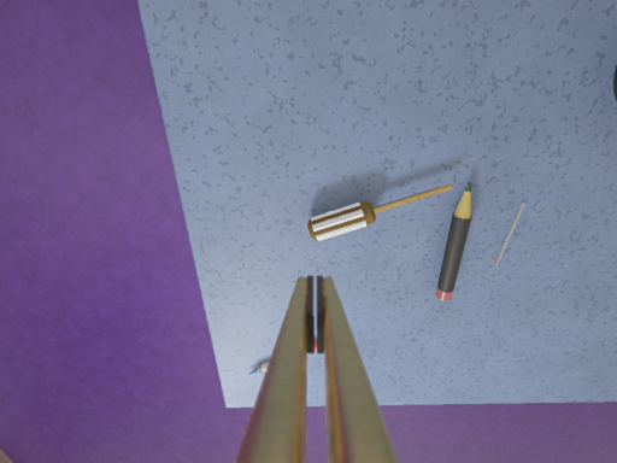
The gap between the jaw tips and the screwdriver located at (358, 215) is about 18 centimeters.
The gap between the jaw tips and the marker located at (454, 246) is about 24 centimeters.
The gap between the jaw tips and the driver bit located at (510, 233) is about 29 centimeters.
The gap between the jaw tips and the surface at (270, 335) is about 30 centimeters.
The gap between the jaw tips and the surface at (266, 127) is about 19 centimeters.
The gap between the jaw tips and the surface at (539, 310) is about 38 centimeters.
